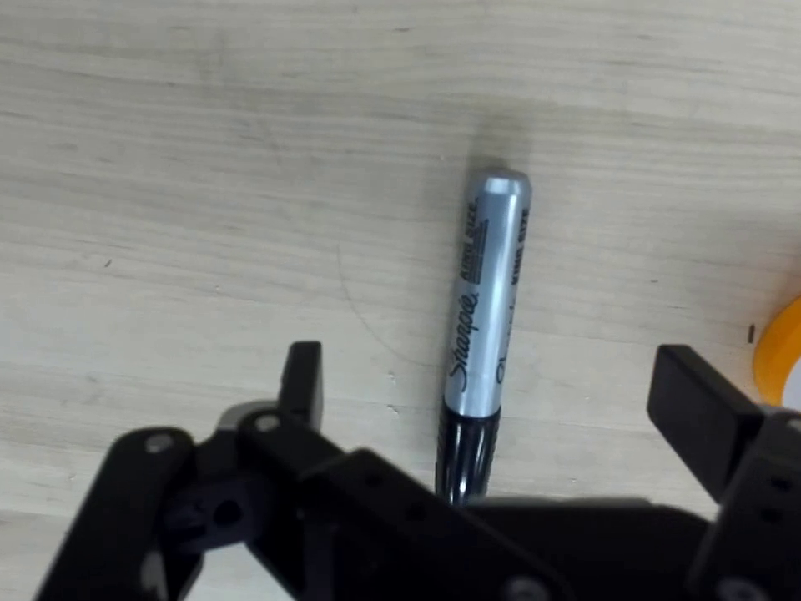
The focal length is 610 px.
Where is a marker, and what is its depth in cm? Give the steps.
Location: (498, 189)
Endpoints: (449, 332), (509, 340)
Size in the image = √((509 - 449)² + (340 - 332)²) = 61 px
Physical size ≈ 2.1 cm
Depth = focal length · physical size / size in the image = 610 · 2.1 / 61 = 21.0 cm
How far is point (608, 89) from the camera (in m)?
0.201
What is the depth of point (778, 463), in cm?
9.8
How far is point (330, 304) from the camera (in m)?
0.239
